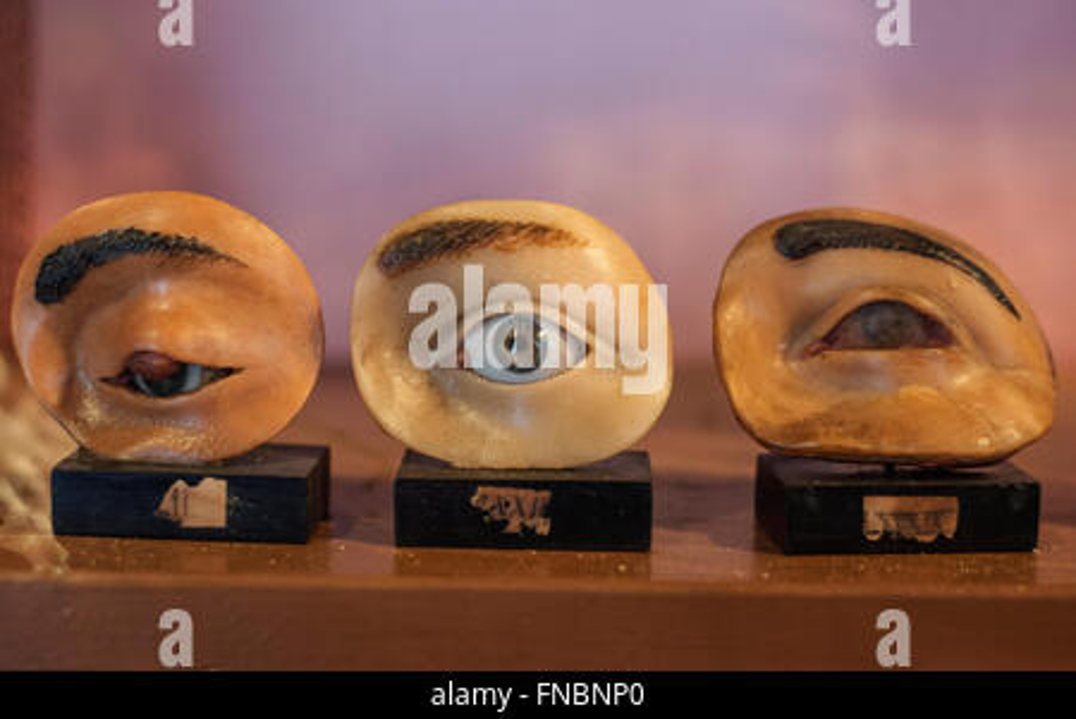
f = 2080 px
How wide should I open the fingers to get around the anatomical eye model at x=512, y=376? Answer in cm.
7.1 cm
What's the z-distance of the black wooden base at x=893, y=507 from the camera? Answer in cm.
48.5 cm
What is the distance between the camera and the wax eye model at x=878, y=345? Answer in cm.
48.9 cm
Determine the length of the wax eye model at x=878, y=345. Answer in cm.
8.2 cm
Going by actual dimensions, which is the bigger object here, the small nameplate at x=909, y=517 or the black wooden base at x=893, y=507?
the black wooden base
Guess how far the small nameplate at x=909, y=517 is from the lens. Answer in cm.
48.6 cm
